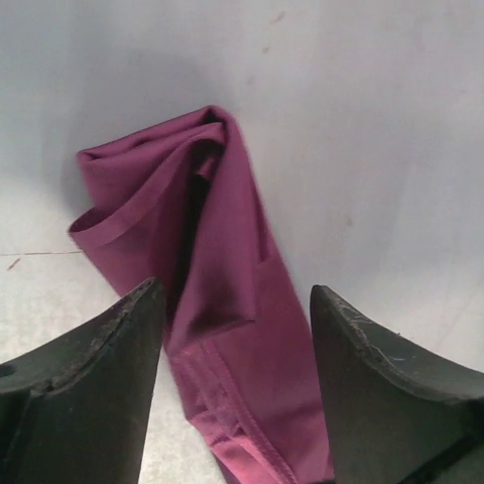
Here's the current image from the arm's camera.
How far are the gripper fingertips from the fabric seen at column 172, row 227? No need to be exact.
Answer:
Approximately 4 cm.
